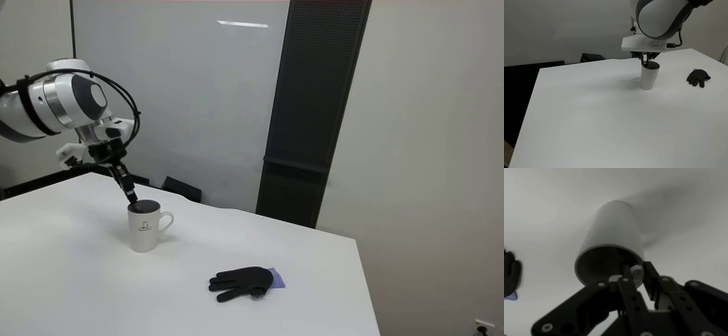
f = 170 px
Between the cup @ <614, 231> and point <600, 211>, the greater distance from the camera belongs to point <600, 211>.
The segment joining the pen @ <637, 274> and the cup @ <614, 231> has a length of 52 mm.
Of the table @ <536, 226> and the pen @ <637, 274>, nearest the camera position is the pen.
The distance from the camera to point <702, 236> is 320 mm.
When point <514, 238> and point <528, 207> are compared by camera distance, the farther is point <514, 238>.
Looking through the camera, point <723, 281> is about 394 mm away.
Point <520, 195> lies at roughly 277 mm from the camera.
